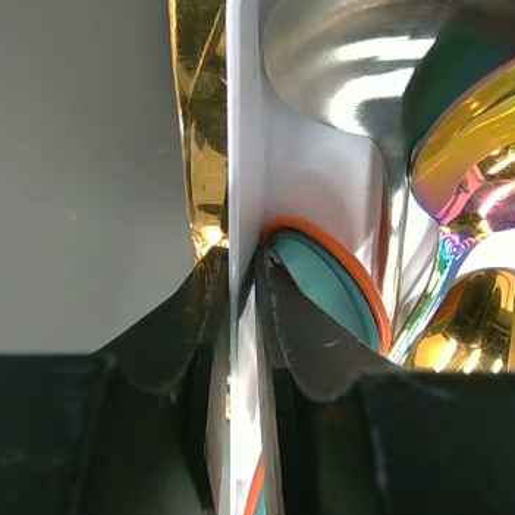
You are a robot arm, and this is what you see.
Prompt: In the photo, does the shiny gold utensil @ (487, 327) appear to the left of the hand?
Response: No

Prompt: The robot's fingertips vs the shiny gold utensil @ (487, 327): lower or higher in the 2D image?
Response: Higher

